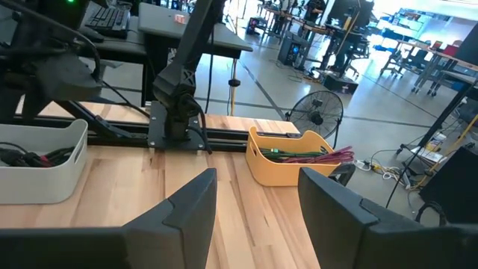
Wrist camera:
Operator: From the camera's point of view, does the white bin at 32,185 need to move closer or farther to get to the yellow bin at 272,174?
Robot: farther
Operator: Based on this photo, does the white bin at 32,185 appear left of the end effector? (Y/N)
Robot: Y
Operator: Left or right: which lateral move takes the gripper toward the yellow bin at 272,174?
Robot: right
